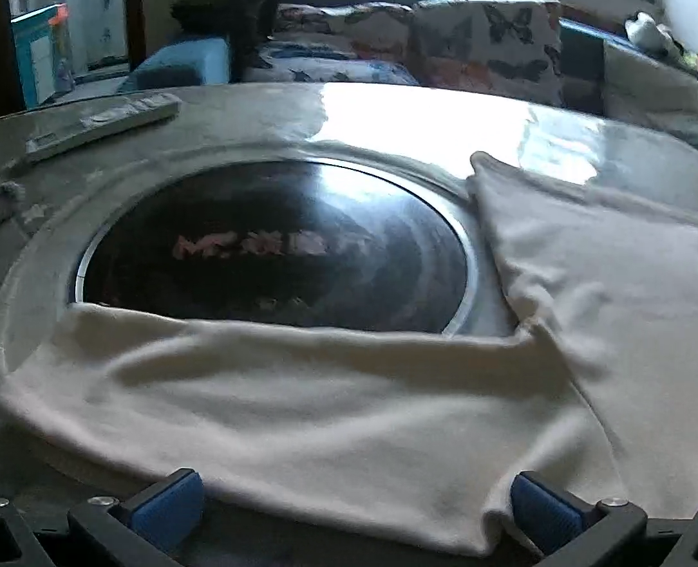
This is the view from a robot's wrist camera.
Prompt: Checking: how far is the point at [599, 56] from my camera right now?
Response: Around 175.8 centimetres.

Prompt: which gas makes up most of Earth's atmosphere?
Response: nitrogen

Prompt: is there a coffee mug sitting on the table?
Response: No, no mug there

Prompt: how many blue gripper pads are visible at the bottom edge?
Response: There are two blue pads.

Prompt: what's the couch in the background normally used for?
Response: sitting or lounging

